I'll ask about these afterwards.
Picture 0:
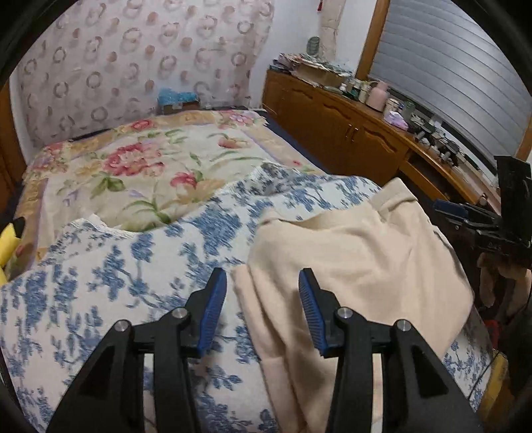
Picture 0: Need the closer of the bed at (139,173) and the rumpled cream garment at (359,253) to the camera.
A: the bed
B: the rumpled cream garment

B

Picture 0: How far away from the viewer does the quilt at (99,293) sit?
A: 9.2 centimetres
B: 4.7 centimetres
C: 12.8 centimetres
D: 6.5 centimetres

C

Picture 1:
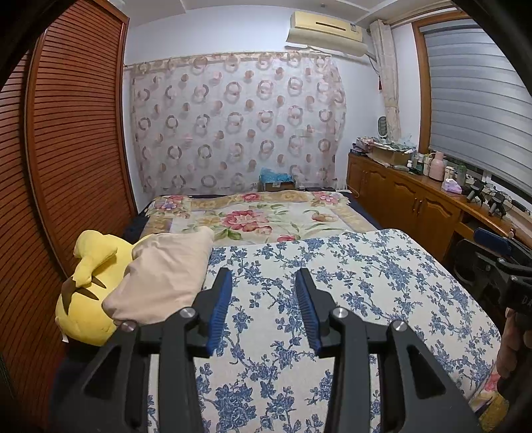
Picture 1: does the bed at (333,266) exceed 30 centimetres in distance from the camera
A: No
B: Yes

B

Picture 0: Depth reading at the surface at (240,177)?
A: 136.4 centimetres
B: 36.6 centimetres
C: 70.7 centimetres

C

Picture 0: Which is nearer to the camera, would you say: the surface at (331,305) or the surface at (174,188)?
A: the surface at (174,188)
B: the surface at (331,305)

B

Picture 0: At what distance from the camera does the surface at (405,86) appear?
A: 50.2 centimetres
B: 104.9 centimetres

B

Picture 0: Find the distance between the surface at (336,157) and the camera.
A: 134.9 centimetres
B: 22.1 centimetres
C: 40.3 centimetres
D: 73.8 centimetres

A

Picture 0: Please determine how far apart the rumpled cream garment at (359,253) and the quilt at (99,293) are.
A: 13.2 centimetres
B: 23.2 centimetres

B

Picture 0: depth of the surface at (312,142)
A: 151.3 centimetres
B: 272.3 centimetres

A

